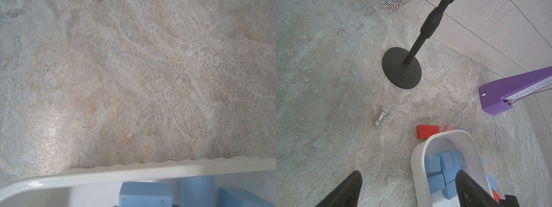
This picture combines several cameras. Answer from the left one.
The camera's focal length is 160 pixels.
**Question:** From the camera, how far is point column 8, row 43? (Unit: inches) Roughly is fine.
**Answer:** 6 inches

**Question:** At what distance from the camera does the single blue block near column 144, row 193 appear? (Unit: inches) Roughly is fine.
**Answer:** 3 inches

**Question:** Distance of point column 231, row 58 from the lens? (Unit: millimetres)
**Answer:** 173 millimetres

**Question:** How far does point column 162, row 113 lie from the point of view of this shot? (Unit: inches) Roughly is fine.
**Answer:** 6 inches

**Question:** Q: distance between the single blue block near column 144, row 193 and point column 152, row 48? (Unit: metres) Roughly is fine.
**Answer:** 0.13 metres

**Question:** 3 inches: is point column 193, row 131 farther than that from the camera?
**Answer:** yes

